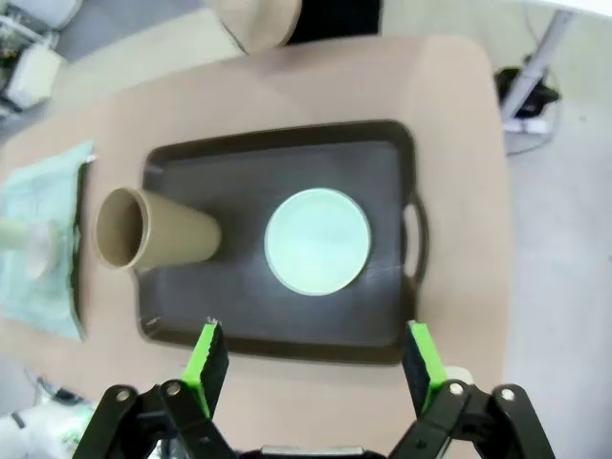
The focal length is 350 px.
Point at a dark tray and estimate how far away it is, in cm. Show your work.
Position in the image: (236, 177)
Edge pixels: (274, 354), (281, 130)
Apparent size = √((281 - 274)² + (354 - 130)²) = 224 px
Physical size ≈ 28.7 cm
Depth = focal length · physical size / apparent size = 350 · 28.7 / 224 = 44.8 cm
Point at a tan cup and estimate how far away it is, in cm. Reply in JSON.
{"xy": [185, 238], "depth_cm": 37.7}
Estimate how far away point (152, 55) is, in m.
1.638
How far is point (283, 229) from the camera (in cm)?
38.9
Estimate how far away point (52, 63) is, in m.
1.827
